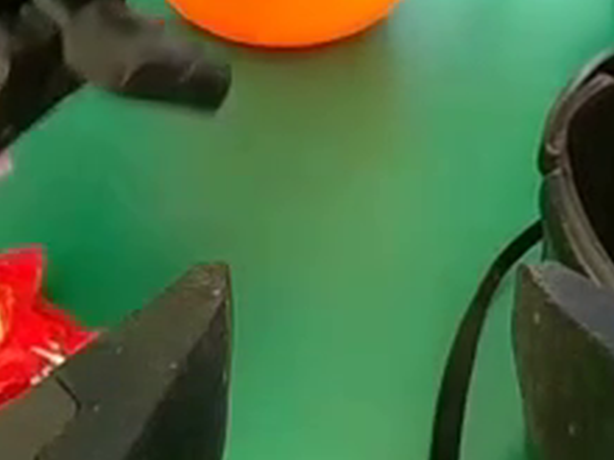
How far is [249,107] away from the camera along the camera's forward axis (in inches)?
17.80

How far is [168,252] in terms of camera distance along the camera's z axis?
1.241 ft

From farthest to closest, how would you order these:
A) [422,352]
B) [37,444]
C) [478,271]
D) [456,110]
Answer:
1. [456,110]
2. [478,271]
3. [422,352]
4. [37,444]

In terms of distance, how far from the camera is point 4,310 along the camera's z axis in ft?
1.031

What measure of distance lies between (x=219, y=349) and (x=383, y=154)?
1.109 feet

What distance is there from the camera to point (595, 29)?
51.2 cm

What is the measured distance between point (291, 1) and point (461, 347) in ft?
0.672

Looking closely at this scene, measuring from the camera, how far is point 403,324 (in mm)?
354

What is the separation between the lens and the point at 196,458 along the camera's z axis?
0.289 feet

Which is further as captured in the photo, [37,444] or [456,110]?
[456,110]

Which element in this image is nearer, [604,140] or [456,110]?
[604,140]

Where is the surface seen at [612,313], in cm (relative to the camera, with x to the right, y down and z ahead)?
(2.9, 0.8, 8.9)

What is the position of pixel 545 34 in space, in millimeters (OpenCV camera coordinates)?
(133, -110, 506)

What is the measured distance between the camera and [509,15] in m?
0.521

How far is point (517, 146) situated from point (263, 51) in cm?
14.7

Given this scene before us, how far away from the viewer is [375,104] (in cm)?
45.6

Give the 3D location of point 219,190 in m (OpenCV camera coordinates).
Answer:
(-0.040, -0.018, 0.406)

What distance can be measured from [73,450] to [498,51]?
46.0 centimetres

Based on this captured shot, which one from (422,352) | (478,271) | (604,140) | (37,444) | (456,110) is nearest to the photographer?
(37,444)

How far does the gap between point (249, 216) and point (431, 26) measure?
0.609 feet

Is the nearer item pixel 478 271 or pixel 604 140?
pixel 604 140

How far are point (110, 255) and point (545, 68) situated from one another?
0.833ft

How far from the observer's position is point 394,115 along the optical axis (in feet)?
1.472
